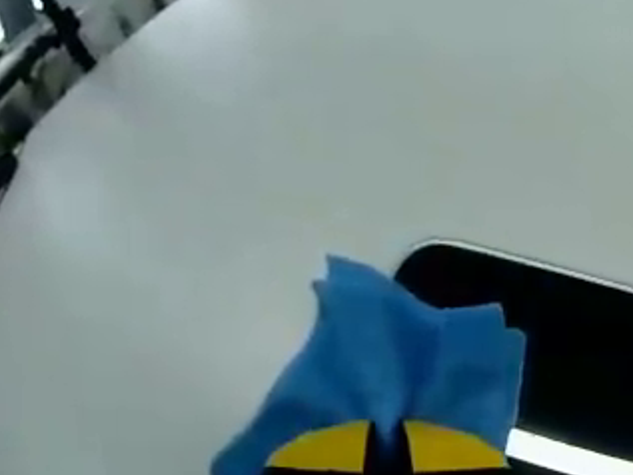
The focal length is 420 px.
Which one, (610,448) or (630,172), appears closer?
(610,448)

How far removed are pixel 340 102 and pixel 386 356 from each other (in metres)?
0.188

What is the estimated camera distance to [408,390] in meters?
0.109

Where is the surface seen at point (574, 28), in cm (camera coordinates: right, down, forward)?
(17.9, -15.2, 23.3)

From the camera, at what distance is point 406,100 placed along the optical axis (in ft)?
0.780

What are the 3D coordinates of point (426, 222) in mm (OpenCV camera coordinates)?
(48, -7, 179)

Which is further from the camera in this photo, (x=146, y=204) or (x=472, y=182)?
(x=146, y=204)

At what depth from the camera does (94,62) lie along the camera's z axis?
0.796 m

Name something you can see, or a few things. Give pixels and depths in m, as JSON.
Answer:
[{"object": "crumpled blue cleaning cloth", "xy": [384, 368], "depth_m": 0.114}, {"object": "white round table", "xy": [506, 88], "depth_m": 0.215}]

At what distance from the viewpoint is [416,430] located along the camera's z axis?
9.8 cm

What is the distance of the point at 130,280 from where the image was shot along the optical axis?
23.1 centimetres

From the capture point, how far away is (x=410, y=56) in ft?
0.880

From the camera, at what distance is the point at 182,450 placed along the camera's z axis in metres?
0.155

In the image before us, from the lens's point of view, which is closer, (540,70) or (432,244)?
(432,244)

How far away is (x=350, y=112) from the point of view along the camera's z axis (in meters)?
0.248

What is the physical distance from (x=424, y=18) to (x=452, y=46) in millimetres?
60

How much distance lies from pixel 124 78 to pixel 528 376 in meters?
0.544

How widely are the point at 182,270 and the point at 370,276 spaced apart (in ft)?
0.398
